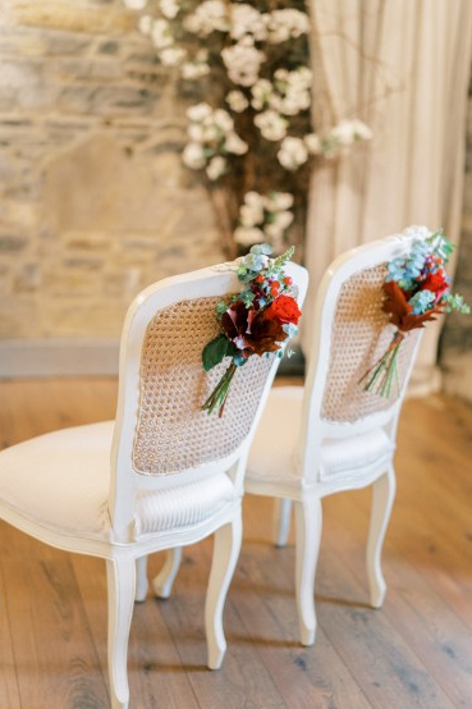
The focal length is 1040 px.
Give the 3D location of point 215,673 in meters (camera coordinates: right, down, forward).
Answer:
(-0.05, 0.81, 2.65)

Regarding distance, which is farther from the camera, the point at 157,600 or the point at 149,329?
the point at 157,600

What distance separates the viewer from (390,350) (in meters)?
2.73

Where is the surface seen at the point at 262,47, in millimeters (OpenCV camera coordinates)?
(120, -1373, 4675)

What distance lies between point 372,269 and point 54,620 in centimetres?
128

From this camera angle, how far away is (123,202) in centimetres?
485

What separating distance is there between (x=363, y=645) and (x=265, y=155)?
2664mm

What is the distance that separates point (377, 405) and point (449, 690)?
29.6 inches

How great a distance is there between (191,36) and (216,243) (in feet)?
3.15

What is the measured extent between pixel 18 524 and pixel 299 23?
9.36 feet

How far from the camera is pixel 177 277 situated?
84.8 inches

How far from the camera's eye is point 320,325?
255 centimetres

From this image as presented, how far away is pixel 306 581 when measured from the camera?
2.78 meters

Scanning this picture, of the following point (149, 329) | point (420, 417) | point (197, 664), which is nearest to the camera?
point (149, 329)

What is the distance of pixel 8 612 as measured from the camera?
2869 millimetres

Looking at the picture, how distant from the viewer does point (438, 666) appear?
2.73 metres

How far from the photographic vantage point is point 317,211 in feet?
15.9

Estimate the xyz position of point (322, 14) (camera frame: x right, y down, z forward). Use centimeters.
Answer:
(38, -148, 454)

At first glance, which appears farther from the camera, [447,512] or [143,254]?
[143,254]

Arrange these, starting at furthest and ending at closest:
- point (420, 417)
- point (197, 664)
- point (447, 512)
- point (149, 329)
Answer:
point (420, 417)
point (447, 512)
point (197, 664)
point (149, 329)

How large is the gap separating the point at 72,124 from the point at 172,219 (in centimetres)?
63

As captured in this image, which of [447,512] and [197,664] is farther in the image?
[447,512]

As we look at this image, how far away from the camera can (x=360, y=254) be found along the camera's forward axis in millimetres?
2530
